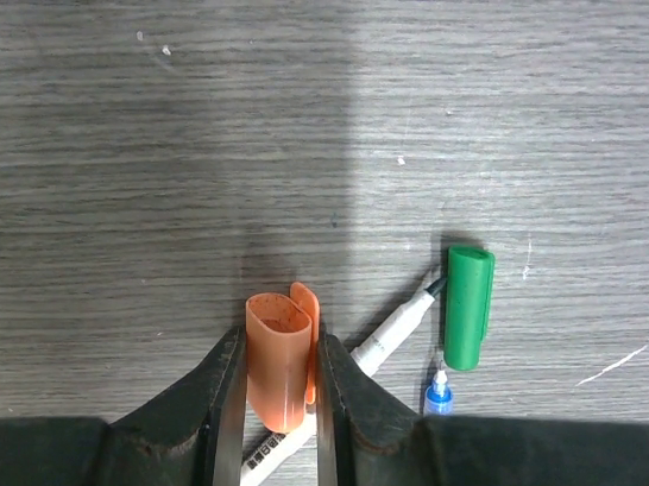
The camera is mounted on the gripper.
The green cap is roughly 1.2 centimeters across.
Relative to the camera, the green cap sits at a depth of 13.0 centimeters.
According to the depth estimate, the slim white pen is 14.2 centimeters from the camera.
